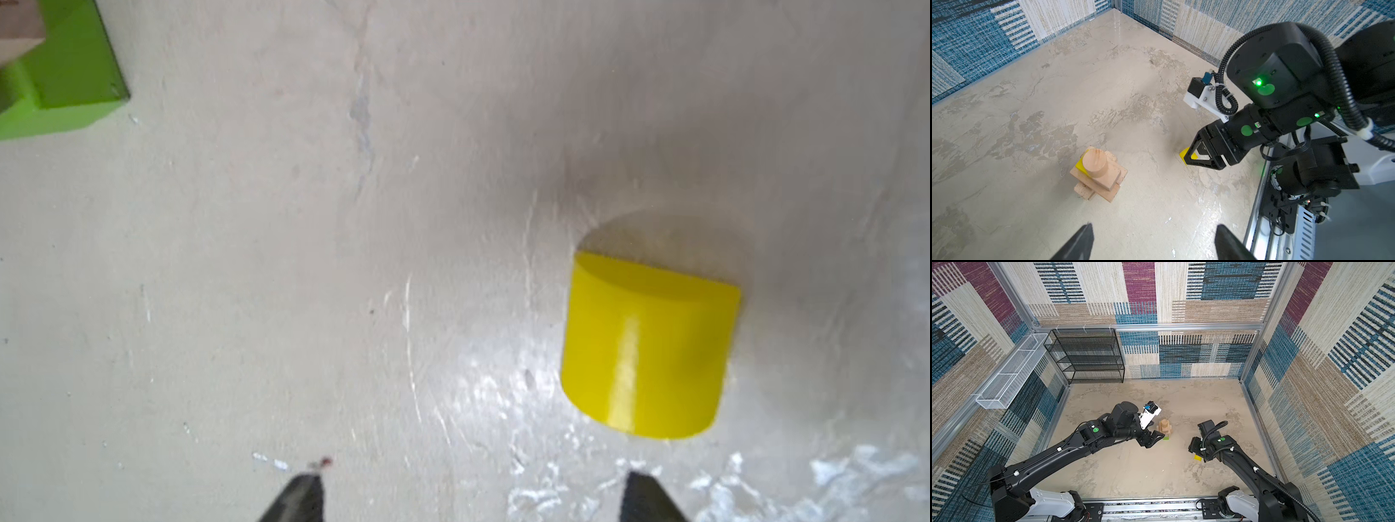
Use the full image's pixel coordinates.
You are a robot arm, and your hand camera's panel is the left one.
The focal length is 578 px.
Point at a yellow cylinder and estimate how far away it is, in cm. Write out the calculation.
Position in the image: (646, 345)
Opposite edges: (565, 333), (727, 367)
Span in pixels = sqrt((727 - 565)^2 + (367 - 333)^2) = 166 px
Actual span ≈ 3.3 cm
Distance = focal length * actual span / span in pixels = 578 * 3.3 / 166 = 11.5 cm
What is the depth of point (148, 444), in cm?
22.5
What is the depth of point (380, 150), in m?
0.152
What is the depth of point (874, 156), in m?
0.107
